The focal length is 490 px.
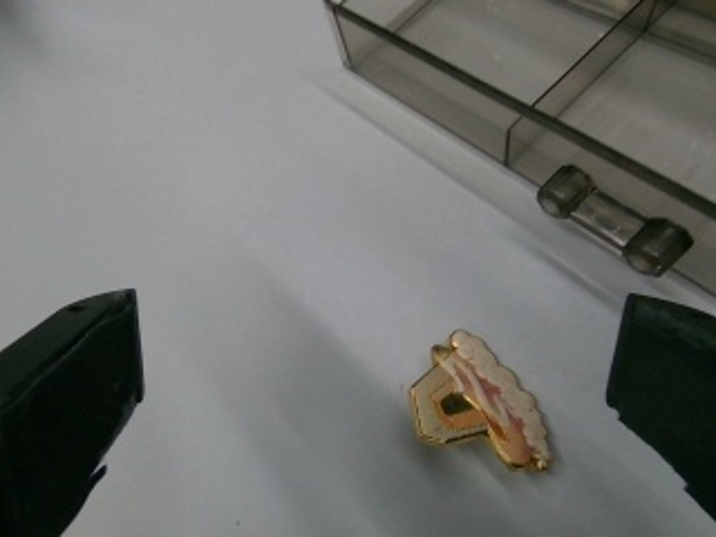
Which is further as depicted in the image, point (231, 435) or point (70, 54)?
point (70, 54)

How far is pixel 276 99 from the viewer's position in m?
0.19

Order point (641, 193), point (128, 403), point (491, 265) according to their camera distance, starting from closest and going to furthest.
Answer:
point (128, 403), point (641, 193), point (491, 265)

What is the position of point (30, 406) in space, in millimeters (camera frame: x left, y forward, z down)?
(39, 55, 17)

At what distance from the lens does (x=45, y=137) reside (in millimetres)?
211

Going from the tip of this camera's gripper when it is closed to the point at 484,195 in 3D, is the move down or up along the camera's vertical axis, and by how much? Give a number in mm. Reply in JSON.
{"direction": "up", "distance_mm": 29}

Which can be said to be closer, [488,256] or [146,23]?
[488,256]

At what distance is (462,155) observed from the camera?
0.525 feet

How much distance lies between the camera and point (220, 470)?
0.432 feet

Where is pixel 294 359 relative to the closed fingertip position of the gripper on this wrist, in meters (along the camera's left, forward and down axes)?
(0.020, 0.029, 0.020)

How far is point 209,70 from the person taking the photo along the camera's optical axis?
20.6 centimetres

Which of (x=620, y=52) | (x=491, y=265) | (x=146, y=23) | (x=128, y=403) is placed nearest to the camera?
(x=128, y=403)

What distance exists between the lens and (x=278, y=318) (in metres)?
0.15

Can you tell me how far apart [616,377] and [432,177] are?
0.09 metres

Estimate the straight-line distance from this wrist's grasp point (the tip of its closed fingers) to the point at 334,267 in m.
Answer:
0.04

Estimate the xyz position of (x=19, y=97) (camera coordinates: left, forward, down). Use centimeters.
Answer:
(16.9, 22.9, -8.5)

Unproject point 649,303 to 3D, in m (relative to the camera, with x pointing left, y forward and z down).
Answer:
(-0.047, 0.081, 0.006)

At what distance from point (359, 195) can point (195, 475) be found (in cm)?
9.8

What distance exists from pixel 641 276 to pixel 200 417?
12.7cm

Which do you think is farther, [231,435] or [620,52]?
[620,52]

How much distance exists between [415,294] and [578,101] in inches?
3.25

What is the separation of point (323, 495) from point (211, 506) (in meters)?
0.03

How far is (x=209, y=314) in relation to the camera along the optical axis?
0.506 ft

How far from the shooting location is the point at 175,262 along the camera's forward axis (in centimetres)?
16.6

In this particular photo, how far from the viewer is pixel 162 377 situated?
148mm

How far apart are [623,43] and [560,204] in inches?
3.03

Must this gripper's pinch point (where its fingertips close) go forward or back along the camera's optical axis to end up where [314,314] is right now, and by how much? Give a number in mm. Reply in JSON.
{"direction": "forward", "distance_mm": 34}
